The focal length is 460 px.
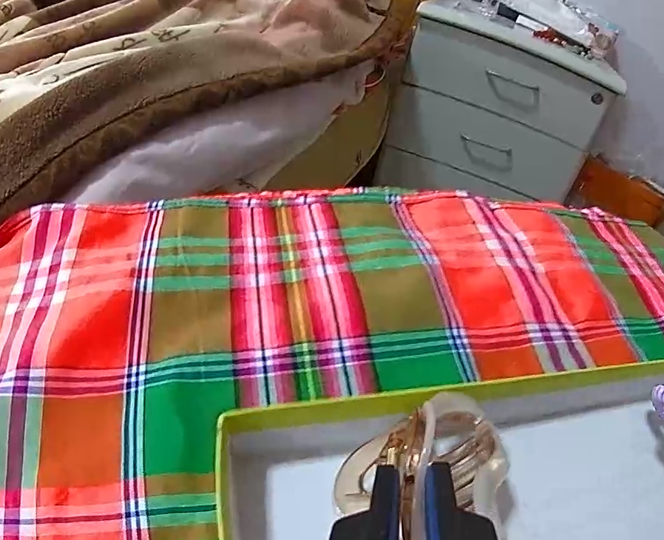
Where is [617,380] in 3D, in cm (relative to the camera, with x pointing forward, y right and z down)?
(19.7, 14.7, 5.3)

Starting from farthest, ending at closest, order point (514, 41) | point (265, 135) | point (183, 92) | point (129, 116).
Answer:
point (514, 41)
point (265, 135)
point (183, 92)
point (129, 116)

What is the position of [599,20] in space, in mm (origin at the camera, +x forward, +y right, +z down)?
(851, 596, -651)

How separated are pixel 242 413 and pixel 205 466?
0.120 feet

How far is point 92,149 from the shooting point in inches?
13.89

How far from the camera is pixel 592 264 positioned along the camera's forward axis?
0.303 metres

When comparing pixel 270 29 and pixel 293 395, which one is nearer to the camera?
pixel 293 395

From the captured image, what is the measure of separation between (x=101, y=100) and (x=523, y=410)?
441 mm

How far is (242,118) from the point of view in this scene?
47.3cm

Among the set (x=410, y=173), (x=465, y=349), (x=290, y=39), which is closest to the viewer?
(x=465, y=349)

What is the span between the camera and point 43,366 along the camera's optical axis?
0.596 feet

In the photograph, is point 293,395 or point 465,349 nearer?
point 293,395

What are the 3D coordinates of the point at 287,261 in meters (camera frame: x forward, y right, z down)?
(0.254, -0.025, -0.005)

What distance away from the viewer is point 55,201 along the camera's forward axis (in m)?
0.329

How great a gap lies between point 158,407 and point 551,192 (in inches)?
33.87

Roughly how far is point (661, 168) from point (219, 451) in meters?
1.415

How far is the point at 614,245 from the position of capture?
0.335m

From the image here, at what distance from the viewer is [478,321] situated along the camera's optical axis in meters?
0.237

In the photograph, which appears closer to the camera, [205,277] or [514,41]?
[205,277]

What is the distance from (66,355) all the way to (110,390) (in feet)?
0.103

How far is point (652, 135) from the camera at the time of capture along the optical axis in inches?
38.91

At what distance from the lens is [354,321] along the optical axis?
22.2cm

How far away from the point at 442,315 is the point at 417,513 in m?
0.138
